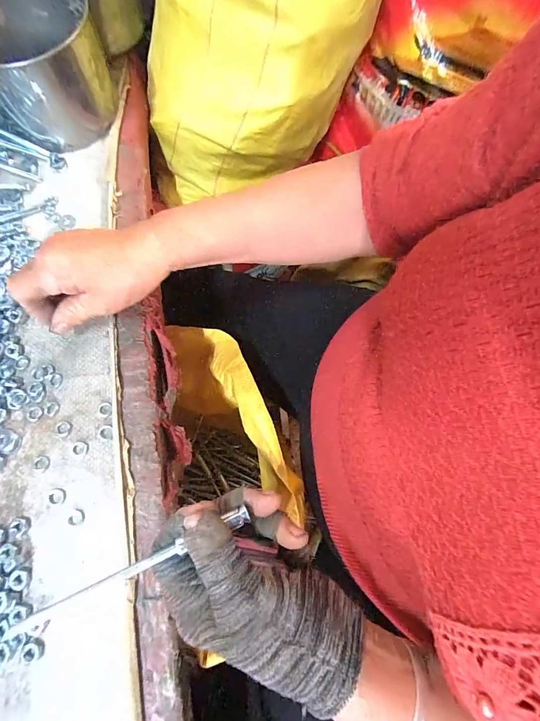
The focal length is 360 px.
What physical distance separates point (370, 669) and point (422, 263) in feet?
0.783

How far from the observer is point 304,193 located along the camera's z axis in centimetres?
31.0

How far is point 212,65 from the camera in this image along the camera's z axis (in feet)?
1.267

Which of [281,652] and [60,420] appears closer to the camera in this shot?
[281,652]

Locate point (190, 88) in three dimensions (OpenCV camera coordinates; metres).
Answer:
(-0.092, -0.306, 0.409)

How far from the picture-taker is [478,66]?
379 millimetres

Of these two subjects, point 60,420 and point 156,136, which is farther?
point 156,136

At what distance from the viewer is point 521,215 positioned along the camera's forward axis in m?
0.188

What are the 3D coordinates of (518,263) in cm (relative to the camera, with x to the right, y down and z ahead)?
(11.8, -4.6, 18.1)

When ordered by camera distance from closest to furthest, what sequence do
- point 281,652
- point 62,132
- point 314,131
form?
point 281,652 → point 62,132 → point 314,131

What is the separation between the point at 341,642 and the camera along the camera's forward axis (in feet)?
0.623

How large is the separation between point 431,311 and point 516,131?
99 millimetres

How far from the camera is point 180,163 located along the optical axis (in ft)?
1.528

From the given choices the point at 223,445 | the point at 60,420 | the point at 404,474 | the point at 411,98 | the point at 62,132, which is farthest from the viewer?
the point at 223,445

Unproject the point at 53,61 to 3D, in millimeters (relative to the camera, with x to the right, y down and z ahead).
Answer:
(-204, -277, 329)

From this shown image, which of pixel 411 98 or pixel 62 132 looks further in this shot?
pixel 411 98

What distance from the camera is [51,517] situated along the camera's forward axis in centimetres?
27.1

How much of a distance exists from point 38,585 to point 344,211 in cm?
38.8

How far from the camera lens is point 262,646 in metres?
0.173

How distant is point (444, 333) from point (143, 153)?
1.267ft

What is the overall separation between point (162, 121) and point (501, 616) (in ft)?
1.791

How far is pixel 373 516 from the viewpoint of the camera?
261 mm

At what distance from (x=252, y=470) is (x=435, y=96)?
1.876ft
